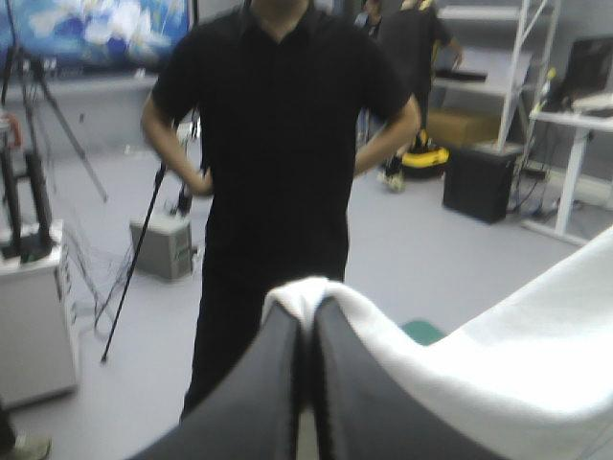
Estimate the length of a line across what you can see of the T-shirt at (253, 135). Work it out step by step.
Actual span ≈ 53.3 cm
Endpoints: (154, 100), (353, 172)
Apparent span = √((353 - 154)² + (172 - 100)²) = 212 px
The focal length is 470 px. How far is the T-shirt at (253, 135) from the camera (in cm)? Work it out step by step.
Distance from the camera = focal length · actual span / apparent span = 470 · 53.3 / 212 = 118.2 cm
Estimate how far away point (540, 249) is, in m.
3.181
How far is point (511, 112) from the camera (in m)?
4.262
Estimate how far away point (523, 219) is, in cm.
361.7
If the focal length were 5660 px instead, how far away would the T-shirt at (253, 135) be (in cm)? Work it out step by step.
Distance from the camera = focal length · actual span / apparent span = 5660 · 53.3 / 212 = 1423.0 cm
